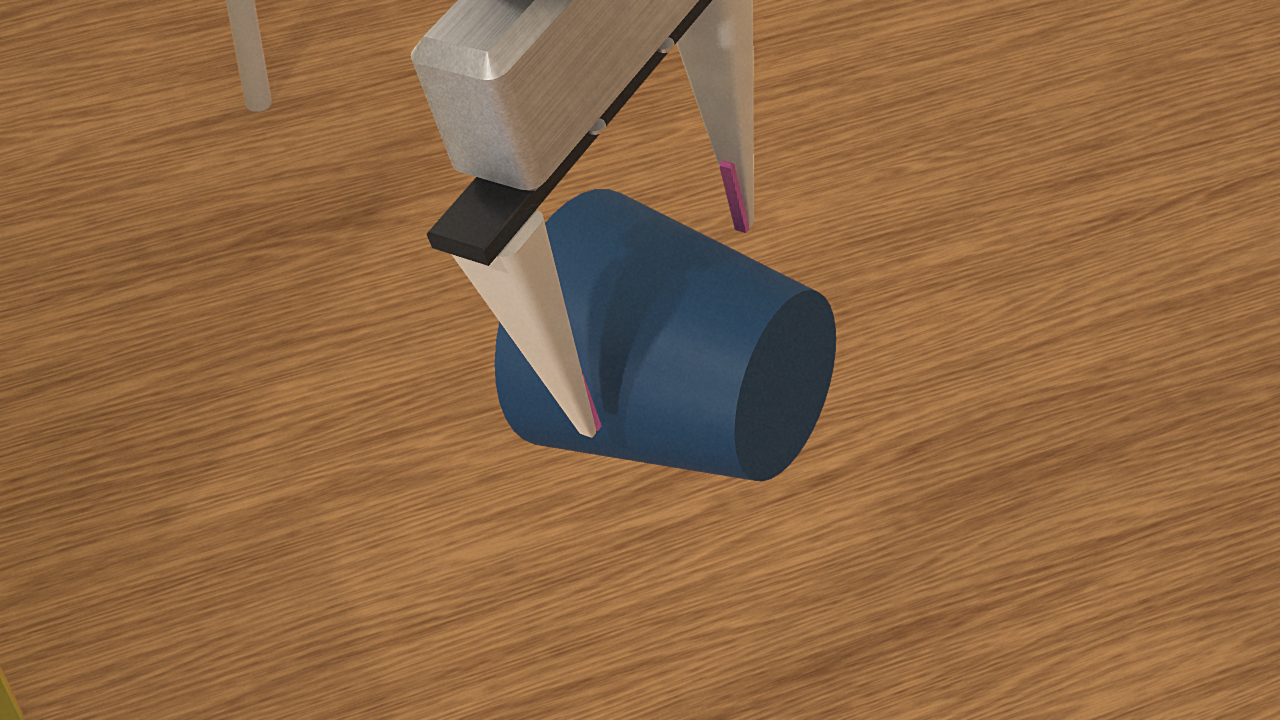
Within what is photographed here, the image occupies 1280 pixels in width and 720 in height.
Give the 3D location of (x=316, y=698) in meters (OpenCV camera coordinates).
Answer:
(-0.267, 0.279, 1.531)

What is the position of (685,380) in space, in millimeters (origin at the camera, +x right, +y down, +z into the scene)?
(13, 6, 529)

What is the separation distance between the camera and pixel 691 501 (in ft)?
5.466

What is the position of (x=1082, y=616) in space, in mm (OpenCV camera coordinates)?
(381, 221, 1601)

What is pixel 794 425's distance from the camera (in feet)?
1.837

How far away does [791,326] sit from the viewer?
0.539 meters

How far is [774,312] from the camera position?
0.529m

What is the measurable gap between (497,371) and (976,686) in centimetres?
108.5

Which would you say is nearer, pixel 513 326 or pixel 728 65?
pixel 513 326

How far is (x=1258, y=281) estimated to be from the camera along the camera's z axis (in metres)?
1.853

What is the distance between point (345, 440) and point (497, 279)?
1.253 meters

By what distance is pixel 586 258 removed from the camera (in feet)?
1.794

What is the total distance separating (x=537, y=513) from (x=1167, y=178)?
2.544 feet

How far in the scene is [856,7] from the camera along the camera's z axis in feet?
6.891

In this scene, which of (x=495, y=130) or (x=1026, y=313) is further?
(x=1026, y=313)

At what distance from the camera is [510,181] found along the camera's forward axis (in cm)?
45.7

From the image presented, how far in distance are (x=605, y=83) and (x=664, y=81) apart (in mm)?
1565

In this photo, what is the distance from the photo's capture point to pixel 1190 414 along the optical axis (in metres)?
1.744

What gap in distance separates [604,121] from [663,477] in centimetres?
121.8

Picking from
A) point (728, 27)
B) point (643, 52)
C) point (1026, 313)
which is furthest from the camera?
point (1026, 313)

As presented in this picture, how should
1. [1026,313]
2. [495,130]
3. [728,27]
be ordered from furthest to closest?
[1026,313] → [728,27] → [495,130]

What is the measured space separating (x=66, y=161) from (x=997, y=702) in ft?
3.537
